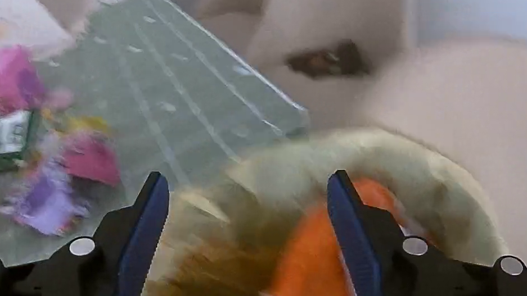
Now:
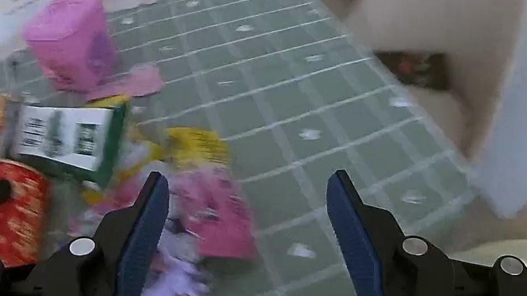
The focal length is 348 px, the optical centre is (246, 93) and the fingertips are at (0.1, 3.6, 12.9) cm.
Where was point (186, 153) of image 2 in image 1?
[76, 128]
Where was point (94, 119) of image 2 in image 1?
[22, 120]
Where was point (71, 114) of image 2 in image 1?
[6, 121]
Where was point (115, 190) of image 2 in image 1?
[34, 163]
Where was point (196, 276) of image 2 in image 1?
[72, 194]
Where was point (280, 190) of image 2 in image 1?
[144, 145]
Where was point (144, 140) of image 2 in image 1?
[54, 130]
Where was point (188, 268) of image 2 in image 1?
[62, 186]
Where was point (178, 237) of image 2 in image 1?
[56, 169]
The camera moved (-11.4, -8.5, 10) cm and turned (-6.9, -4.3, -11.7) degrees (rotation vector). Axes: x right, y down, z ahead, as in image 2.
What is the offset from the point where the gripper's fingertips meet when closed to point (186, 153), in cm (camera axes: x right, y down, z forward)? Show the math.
Match in image 1: (76, 128)
Lens distortion: large, but it mostly cancels out here
Corrected for the turn = (76, 128) rotated by (6.9, 4.3, 11.7) degrees = (108, 54)
Shift in y = 54 - 153 = -99 px
Pixels from centre = 54 - 93 = -39 px
Depth = (focal length * move down - pixels from centre * move ahead) / shift = (348 * (-8.5) - (-39) * 10) / (-99) = (-2958 - (-390)) / (-99) = -2568 / (-99) = 25.9 cm
Right of the camera ~ -4.6 cm
Down from the camera ~ 4.6 cm
From the fingertips = (right, down, depth) - fingertips = (-4.6, 4.6, 25.9) - (0.1, 3.6, 12.9) = (-4.7, 1.0, 13.0) cm
If I closed now, would that point be between the fingertips? no
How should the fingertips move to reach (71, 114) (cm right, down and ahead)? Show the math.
Match in image 1: (6, 121)
Lens distortion: too large to triangulate
Depth by eye ~ 27.6 cm
Right of the camera ~ -15.3 cm
Down from the camera ~ 1.9 cm
From the fingertips = (right, down, depth) - fingertips = (-15.3, 1.9, 27.6) - (0.1, 3.6, 12.9) = (-15.4, -1.7, 14.7) cm
If I closed now, would that point be between the fingertips? no
